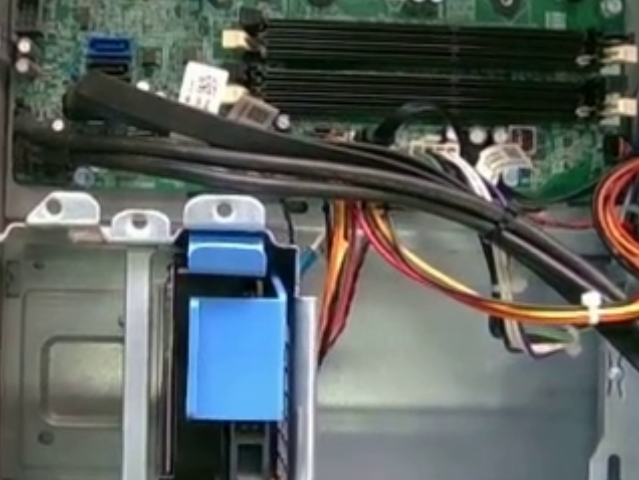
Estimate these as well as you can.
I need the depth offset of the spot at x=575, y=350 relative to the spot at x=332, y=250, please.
about 5.1 centimeters

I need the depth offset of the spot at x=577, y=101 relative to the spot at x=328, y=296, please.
about 6.9 centimeters

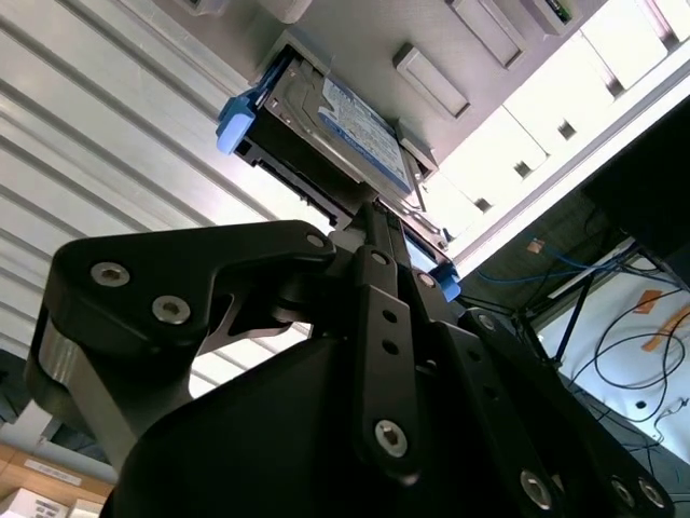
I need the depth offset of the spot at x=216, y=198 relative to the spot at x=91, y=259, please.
about 26.0 centimeters

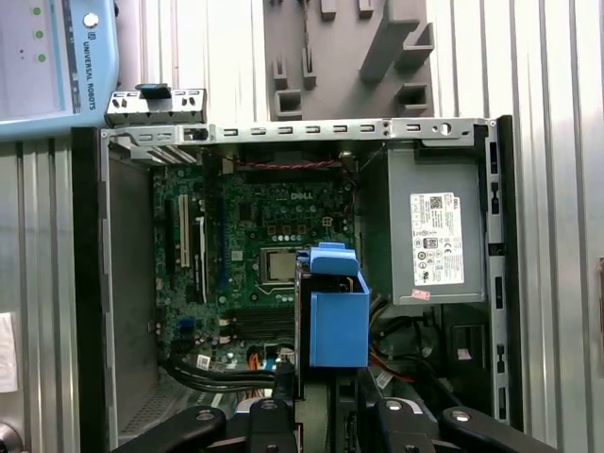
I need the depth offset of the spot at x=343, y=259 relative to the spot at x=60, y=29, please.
about -30.7 centimeters

